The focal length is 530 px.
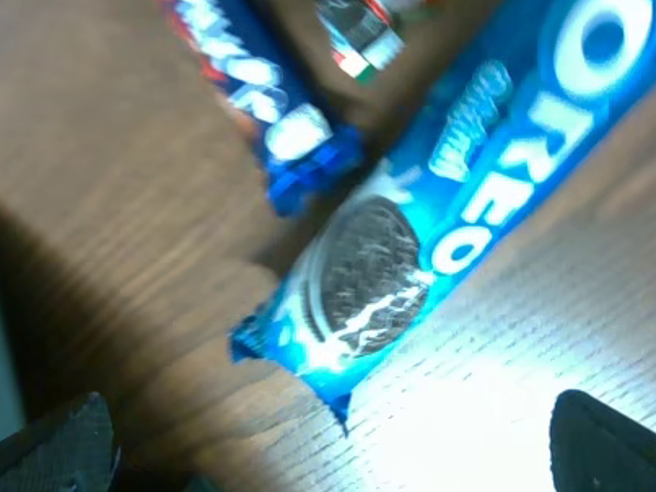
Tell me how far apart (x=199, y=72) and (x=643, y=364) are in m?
0.19

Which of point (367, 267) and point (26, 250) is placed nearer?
point (367, 267)

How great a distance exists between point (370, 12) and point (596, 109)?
71mm

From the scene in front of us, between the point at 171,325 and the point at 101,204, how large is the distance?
58mm

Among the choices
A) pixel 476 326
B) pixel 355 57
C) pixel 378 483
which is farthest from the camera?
pixel 378 483

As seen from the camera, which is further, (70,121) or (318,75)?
(70,121)

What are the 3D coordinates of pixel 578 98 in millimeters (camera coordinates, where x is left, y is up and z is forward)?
(-63, 37, 132)

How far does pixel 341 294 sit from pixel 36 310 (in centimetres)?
15.8

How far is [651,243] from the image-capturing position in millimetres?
172

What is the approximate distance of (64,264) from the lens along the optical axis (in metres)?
0.23

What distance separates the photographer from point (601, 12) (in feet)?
0.41

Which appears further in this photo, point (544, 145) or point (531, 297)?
point (531, 297)

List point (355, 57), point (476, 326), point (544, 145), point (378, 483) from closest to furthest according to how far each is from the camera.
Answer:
point (544, 145) < point (355, 57) < point (476, 326) < point (378, 483)

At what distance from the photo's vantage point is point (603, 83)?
13.0 centimetres

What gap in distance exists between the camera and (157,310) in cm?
22.2

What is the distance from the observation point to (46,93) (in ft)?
0.69

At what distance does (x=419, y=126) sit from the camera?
0.496 ft

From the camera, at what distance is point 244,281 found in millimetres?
209

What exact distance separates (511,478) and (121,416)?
169mm

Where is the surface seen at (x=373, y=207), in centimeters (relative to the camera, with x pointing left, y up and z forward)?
(-1.3, 1.1, 15.3)

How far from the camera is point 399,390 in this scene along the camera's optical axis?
20.5 cm

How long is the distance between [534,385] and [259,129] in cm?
13.3

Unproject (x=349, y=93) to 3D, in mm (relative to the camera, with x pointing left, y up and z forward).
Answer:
(-7, 53, 183)
